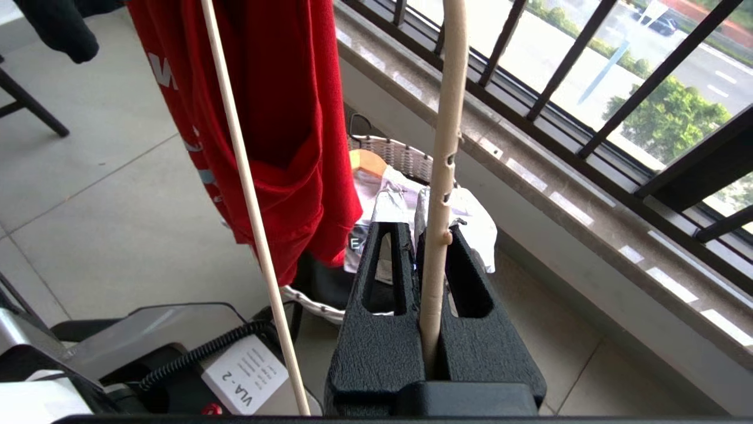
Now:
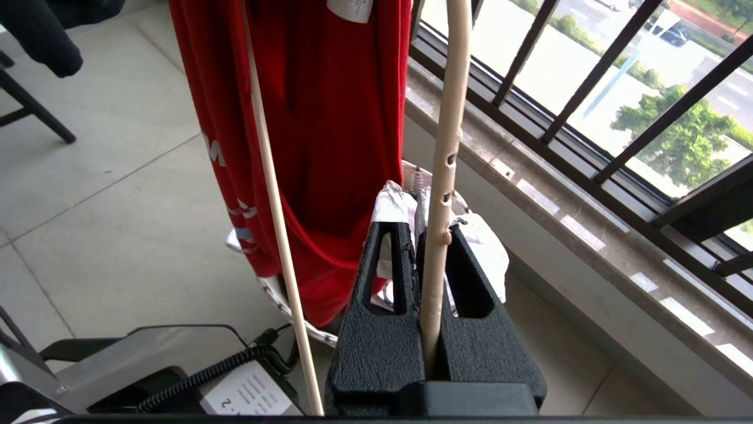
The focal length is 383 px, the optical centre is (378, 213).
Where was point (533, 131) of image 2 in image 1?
[519, 109]
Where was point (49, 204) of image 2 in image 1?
[45, 197]
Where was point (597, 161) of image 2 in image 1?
[580, 136]
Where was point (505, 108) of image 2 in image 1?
[491, 88]
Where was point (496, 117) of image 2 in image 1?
[482, 97]
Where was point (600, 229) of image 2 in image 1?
[586, 203]
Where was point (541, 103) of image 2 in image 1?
[525, 83]
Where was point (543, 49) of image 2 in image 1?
[524, 32]
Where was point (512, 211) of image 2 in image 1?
[500, 189]
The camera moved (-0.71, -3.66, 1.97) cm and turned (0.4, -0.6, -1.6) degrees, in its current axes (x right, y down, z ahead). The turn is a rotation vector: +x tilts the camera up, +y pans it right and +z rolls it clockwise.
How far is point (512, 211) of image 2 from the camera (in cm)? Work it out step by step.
Match in image 1: (500, 189)
Lens distortion: small
Corrected for the turn = (500, 189) rotated by (-0.4, 0.6, 1.6) degrees = (505, 195)
Disparity in y = 195 - 211 = -16 px
Pixels from centre = 195 - 213 = -18 px
Depth = (focal length * move down - pixels from centre * move ahead) / disparity = (383 * (-3.66) - (-18) * 1.97) / (-16) = (-1401.78 - (-35.46)) / (-16) = -1366.32 / (-16) = 85.4 cm
